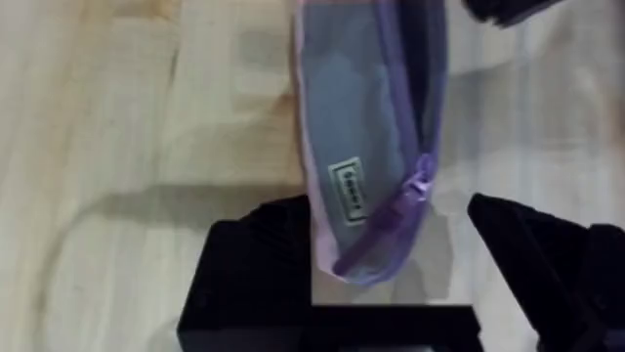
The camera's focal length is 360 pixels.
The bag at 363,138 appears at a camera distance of 20 cm.
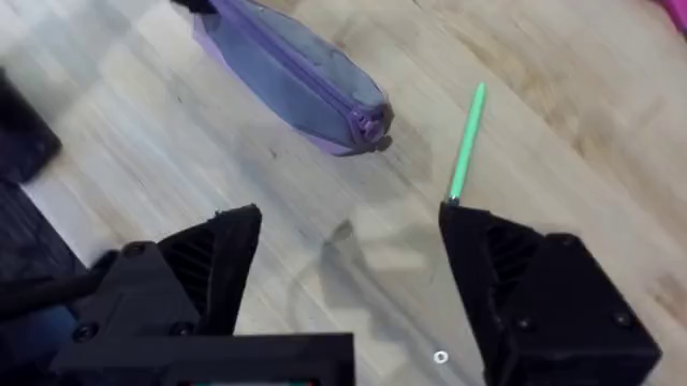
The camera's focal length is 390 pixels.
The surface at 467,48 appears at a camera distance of 38 cm.
